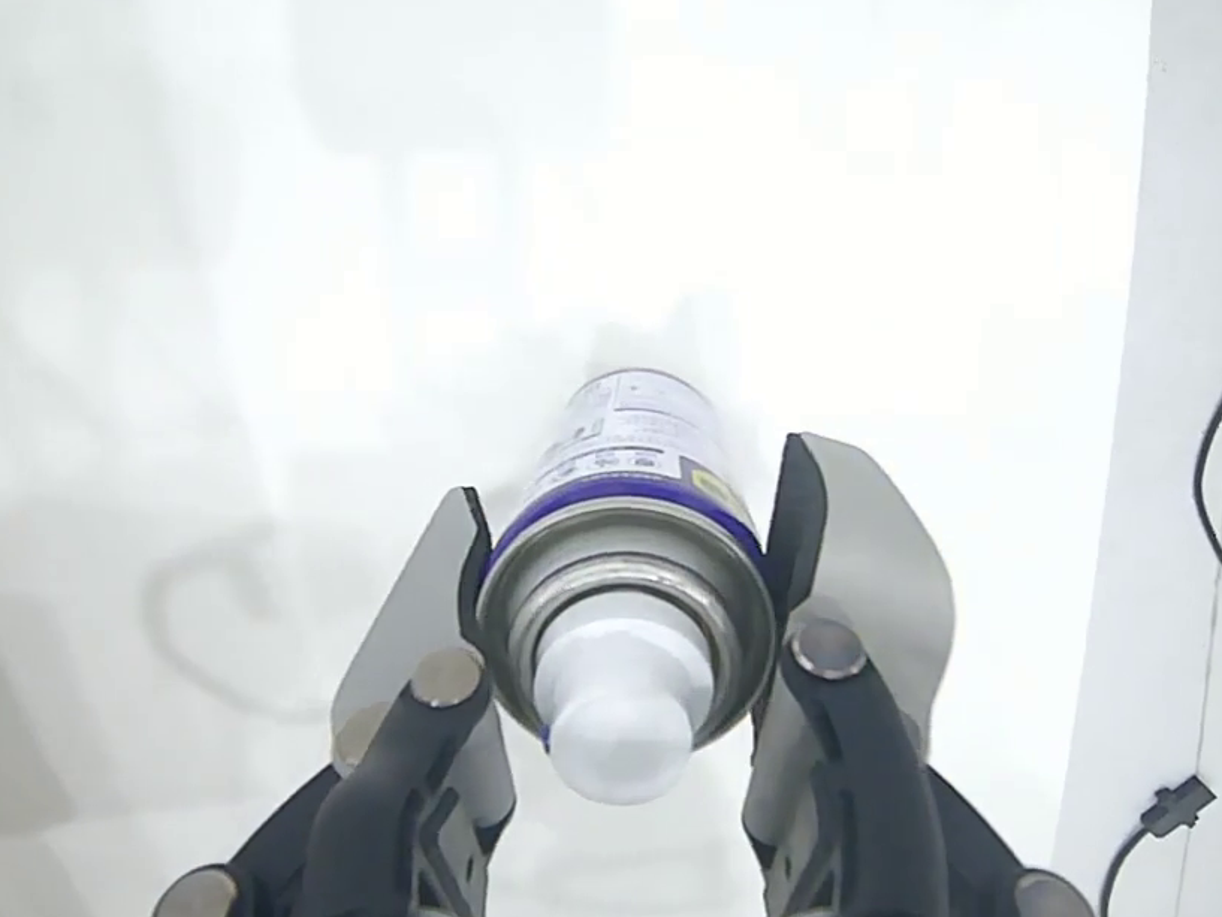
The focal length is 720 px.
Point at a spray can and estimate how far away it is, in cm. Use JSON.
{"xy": [636, 452], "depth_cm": 10.8}
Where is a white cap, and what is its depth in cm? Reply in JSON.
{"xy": [615, 703], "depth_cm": 7.7}
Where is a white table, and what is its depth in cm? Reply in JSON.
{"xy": [470, 47], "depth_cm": 15.7}
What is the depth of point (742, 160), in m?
0.166
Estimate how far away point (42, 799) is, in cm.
23.1
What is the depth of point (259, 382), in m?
0.182
